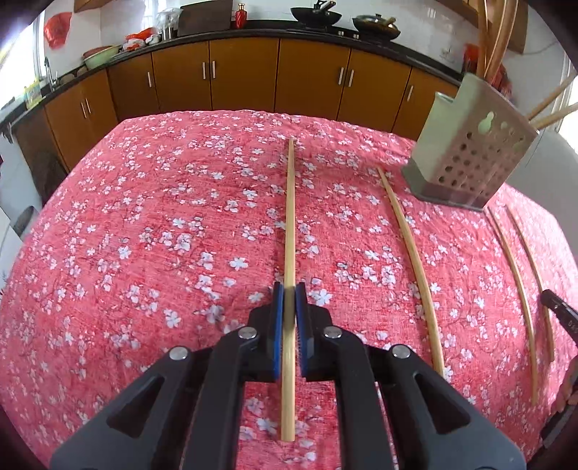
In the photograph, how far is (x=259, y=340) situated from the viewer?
0.250 feet

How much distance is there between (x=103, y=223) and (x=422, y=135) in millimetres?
322

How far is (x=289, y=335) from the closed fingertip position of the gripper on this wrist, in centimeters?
2.6

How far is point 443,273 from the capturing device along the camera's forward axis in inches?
5.91

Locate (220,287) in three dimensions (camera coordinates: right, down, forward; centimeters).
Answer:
(-4.2, 3.1, 12.9)

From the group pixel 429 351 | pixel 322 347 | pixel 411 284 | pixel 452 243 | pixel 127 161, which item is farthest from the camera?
pixel 127 161

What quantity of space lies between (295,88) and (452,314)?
129.1cm

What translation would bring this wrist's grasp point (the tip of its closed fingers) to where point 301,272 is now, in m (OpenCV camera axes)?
(0.009, -0.011, 0.011)

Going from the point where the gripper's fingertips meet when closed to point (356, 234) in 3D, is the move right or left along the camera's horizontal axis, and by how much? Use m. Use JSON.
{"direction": "right", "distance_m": 0.053}

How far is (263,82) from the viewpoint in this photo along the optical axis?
40.34 inches

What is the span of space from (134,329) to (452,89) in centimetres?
170.3

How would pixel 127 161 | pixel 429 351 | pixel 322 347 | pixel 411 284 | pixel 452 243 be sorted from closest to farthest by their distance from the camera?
pixel 322 347 → pixel 429 351 → pixel 411 284 → pixel 452 243 → pixel 127 161

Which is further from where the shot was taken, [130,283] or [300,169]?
[300,169]

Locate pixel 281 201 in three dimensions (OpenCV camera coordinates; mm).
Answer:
(-5, -28, 179)

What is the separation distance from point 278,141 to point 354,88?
1.155 metres

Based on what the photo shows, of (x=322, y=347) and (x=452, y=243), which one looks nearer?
(x=322, y=347)

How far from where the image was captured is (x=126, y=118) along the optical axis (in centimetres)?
109.9

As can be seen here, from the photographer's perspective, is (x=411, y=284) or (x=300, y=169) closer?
(x=411, y=284)

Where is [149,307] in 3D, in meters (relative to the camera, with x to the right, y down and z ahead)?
(-0.087, 0.044, 0.114)

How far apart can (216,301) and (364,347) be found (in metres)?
0.088

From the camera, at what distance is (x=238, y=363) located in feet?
0.203

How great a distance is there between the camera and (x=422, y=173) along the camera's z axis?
19.3 cm

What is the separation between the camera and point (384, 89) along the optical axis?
100.0cm

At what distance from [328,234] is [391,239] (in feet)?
0.178

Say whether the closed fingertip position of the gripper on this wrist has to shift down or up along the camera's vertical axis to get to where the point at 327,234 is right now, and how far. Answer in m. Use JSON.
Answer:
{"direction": "up", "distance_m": 0.036}

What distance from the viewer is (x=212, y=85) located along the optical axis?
1.020 meters

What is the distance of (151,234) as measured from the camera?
14.6 centimetres
